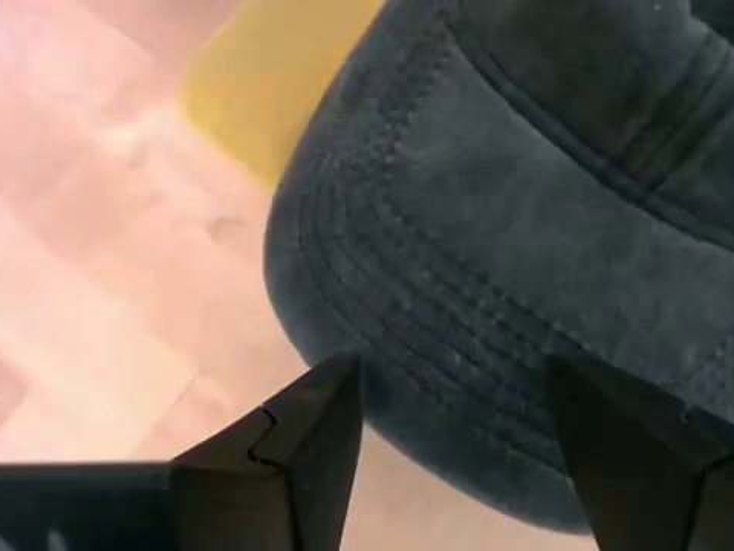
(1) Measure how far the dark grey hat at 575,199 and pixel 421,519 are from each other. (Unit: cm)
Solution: 14.0 centimeters.
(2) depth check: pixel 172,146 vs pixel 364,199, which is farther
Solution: Pixel 172,146.
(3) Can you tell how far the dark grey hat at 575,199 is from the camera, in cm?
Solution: 13.3 centimeters.
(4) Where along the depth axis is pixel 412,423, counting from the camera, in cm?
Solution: 11.3 centimeters.
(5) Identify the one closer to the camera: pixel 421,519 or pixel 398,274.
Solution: Pixel 398,274.
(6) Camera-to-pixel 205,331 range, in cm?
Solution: 21.6 centimeters.
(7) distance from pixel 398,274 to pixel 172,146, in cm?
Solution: 15.5 centimeters.
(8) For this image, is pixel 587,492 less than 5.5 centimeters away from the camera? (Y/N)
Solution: N.
